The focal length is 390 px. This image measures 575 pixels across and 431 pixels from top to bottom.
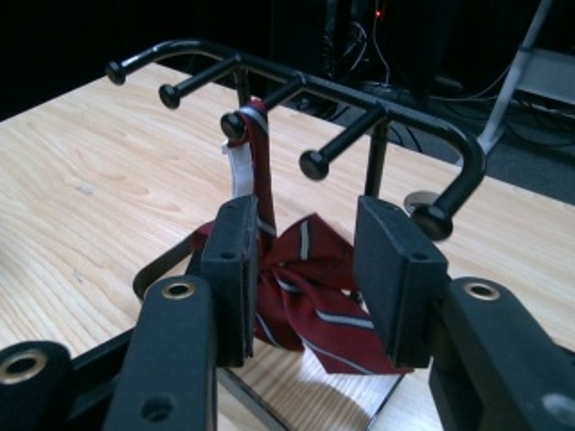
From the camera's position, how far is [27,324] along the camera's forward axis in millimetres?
305

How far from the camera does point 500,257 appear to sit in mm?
353

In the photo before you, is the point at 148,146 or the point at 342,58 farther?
the point at 342,58

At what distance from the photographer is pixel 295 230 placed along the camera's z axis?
17.9 cm

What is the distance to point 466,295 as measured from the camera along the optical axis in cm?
6.9

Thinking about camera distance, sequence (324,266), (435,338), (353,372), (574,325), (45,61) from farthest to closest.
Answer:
(45,61) > (574,325) > (353,372) > (324,266) > (435,338)

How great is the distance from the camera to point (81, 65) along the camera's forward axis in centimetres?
109.0

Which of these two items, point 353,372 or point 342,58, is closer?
point 353,372

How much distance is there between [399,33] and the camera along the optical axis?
68.16 inches

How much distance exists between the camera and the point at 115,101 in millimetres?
570

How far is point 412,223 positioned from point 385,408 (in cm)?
21.5

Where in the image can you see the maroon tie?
(302, 270)

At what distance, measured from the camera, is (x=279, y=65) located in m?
0.199

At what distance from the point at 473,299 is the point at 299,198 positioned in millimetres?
346

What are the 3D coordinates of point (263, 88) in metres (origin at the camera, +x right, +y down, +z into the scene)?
(-0.101, -0.521, 1.601)

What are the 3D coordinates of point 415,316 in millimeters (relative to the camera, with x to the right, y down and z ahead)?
(26, 20, 79)

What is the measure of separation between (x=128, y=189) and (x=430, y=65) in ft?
4.552

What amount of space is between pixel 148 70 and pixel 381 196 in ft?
1.507
